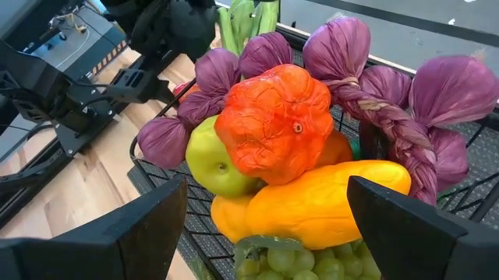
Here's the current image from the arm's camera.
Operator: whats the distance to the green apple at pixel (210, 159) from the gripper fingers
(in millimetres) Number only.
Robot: 101
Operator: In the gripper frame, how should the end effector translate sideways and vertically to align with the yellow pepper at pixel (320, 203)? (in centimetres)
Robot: right: 3.6; down: 3.8
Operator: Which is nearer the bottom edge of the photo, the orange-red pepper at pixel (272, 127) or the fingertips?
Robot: the fingertips
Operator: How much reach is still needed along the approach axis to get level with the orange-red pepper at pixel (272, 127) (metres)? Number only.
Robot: 0.046
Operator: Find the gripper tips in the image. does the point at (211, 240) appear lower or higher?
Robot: lower
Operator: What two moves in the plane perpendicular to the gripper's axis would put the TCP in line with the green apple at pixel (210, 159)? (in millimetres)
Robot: left: 40; down: 28
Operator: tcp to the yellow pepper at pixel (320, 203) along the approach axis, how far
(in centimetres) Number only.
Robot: 4.2
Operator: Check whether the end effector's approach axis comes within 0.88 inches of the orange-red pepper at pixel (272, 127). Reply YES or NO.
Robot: YES
